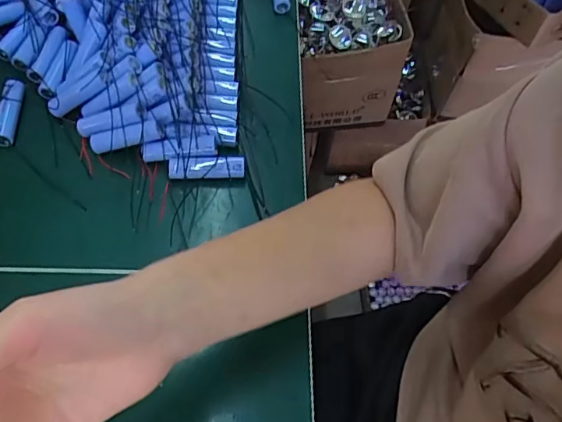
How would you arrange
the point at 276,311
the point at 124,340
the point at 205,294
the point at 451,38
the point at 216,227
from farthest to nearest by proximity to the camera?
1. the point at 451,38
2. the point at 216,227
3. the point at 276,311
4. the point at 205,294
5. the point at 124,340

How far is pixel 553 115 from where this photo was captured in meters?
0.234

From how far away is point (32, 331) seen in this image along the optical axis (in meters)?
0.213

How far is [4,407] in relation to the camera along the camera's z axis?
0.239 metres

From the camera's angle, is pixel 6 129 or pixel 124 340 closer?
pixel 124 340

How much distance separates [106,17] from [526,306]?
15.96 inches

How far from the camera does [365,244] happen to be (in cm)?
34.0

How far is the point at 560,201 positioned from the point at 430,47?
1.026 m

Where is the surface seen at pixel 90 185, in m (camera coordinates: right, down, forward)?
(-0.164, -0.022, 0.438)

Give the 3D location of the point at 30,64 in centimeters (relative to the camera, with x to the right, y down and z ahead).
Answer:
(-24.2, -14.1, 47.7)

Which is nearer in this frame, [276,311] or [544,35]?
[276,311]

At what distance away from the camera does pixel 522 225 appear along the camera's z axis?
263 millimetres

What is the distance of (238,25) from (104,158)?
19.6cm

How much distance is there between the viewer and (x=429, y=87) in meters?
1.219

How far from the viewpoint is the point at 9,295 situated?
1.305 feet

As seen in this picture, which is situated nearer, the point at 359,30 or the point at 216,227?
the point at 216,227

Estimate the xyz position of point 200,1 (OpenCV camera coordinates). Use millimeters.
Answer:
(-80, -208, 491)

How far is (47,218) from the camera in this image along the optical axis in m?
0.427

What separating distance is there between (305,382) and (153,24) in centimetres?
32.7

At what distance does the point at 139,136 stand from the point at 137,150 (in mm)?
19

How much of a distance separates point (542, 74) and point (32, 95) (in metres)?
0.429

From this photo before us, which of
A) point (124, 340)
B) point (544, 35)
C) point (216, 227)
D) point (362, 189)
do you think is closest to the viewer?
point (124, 340)

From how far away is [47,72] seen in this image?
47.6 cm
